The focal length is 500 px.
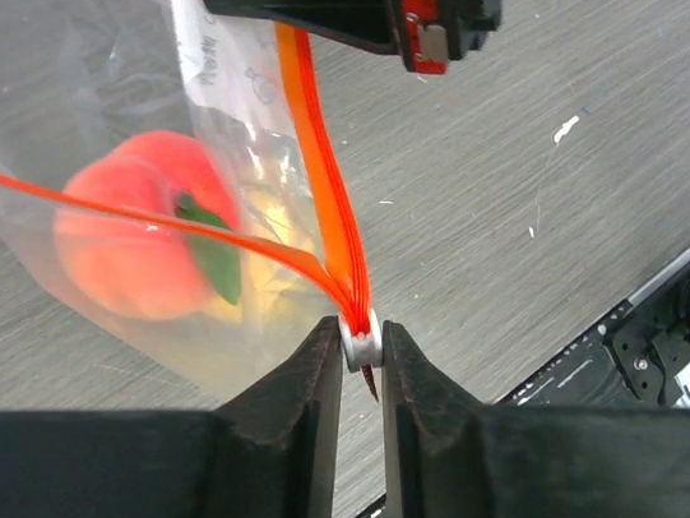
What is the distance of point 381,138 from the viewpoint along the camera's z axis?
14.04 inches

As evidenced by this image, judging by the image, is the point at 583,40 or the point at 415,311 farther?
the point at 583,40

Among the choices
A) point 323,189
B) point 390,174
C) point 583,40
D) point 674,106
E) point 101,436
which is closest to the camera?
point 101,436

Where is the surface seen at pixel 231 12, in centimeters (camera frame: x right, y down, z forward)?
(-3.6, -7.8, 16.1)

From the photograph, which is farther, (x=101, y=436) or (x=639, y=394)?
(x=639, y=394)

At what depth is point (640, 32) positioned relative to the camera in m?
0.43

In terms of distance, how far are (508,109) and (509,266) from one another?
0.402 ft

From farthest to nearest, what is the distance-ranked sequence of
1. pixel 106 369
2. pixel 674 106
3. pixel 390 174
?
1. pixel 674 106
2. pixel 390 174
3. pixel 106 369

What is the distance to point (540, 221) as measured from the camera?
394mm

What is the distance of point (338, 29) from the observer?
138 millimetres

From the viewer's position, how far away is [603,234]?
413 millimetres

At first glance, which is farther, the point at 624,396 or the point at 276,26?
the point at 624,396

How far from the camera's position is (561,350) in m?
0.40

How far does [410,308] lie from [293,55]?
231 mm

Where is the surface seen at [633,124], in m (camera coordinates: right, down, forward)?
(0.250, -0.117, 0.423)

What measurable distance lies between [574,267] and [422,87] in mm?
191

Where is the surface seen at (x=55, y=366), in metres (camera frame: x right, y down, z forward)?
(-0.169, 0.063, 0.296)

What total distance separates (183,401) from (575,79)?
1.271 ft

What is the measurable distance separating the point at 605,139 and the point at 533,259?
0.13 m

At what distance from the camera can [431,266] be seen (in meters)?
0.37

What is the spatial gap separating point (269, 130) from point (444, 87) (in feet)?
0.77

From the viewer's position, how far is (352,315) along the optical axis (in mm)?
140

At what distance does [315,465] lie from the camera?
0.07 m
